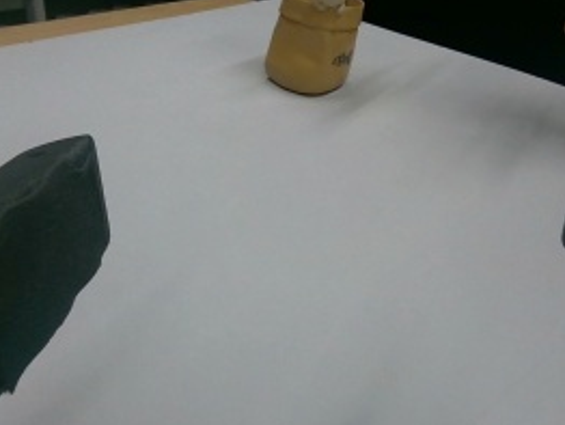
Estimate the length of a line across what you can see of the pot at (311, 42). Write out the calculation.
True span ≈ 7.1 cm
Edge pixels: (280, 6), (360, 26)
Span in pixels = √((360 - 280)² + (26 - 6)²) = 82 px
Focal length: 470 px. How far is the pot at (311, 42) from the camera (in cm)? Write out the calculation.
Distance from the camera = focal length × true span / span in pixels = 470 × 7.1 / 82 = 40.7 cm
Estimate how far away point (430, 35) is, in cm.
89.7
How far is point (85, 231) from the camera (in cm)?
7.3
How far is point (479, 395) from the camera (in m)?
0.192
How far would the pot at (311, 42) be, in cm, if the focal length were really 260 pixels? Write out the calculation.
Distance from the camera = focal length × true span / span in pixels = 260 × 7.1 / 82 = 22.5 cm
